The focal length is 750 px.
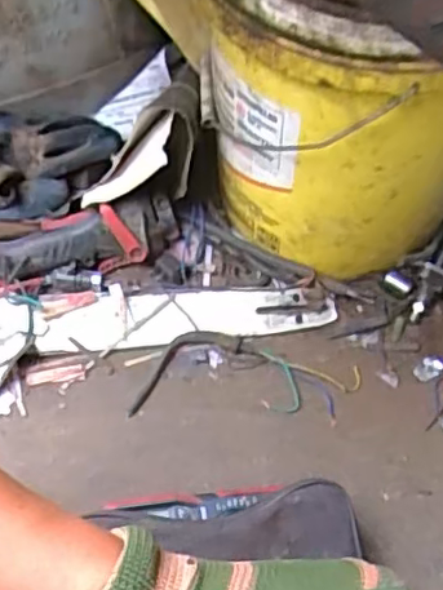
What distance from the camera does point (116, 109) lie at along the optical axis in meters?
0.81

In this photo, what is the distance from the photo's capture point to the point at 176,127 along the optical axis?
2.270ft

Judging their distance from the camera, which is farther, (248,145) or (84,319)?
(84,319)

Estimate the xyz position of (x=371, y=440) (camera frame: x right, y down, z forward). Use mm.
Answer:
(140, 138, 697)

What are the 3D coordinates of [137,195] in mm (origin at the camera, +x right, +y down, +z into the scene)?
(-81, -93, 729)

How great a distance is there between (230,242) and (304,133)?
19.6 cm

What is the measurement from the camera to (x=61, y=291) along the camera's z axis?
77.7cm

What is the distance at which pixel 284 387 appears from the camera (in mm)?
725

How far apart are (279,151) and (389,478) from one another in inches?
12.01

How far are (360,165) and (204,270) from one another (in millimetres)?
216

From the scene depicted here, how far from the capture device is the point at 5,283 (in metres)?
0.77

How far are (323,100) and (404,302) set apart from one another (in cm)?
26.4

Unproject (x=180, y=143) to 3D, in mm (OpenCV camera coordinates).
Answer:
(-39, -135, 704)

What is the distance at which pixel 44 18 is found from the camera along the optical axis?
73.4cm

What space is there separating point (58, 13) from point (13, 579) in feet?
2.03

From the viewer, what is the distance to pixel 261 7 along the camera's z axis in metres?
0.54

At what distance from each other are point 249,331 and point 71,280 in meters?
0.19

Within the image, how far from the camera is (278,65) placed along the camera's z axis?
56.7 centimetres

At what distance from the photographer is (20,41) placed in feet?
2.45
